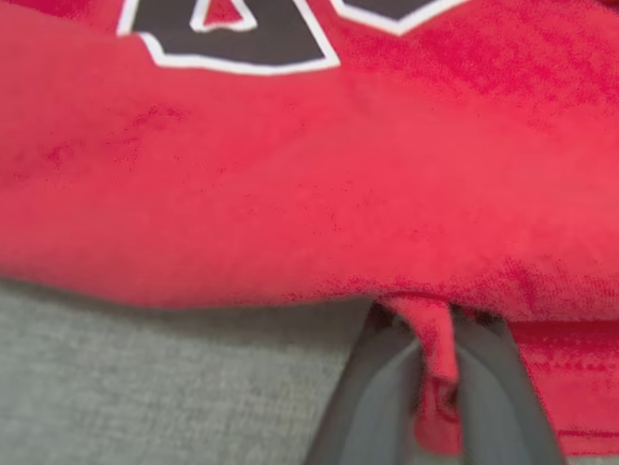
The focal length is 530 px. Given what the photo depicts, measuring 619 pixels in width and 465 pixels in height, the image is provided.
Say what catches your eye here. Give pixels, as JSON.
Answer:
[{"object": "jersey", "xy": [371, 172]}]

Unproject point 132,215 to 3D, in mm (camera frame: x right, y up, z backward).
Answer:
(-35, 4, -117)

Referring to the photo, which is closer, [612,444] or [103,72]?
[612,444]

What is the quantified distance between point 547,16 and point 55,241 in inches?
4.85

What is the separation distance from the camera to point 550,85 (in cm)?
12.0

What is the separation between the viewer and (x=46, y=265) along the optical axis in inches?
4.73

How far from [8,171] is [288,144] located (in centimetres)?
6.1

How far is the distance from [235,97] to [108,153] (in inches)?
1.15

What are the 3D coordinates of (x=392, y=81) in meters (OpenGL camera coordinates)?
(0.020, 0.037, -0.125)

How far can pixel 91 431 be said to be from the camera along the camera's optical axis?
109 mm

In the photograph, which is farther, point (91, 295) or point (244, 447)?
point (91, 295)

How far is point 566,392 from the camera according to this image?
0.099 metres

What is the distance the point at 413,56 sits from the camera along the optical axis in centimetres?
12.6

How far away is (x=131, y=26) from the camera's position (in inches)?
5.26

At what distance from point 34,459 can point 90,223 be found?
4.5cm

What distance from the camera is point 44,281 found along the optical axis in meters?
0.122

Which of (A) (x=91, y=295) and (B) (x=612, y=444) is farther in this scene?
(A) (x=91, y=295)

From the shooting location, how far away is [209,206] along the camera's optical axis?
0.367 feet
